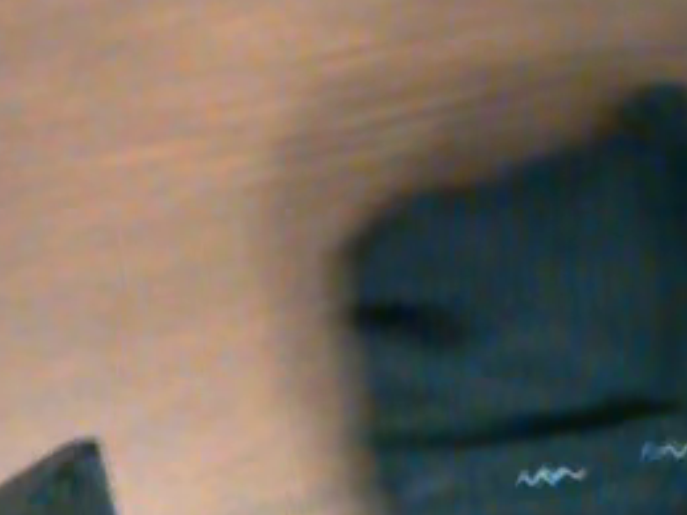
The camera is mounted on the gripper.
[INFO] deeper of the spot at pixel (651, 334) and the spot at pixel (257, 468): the spot at pixel (257, 468)
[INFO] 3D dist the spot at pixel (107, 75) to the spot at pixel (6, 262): 8.1 cm
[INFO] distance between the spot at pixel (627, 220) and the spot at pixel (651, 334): 4.2 cm
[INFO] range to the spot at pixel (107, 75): 34.0 cm
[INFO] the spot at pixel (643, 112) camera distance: 32.8 cm
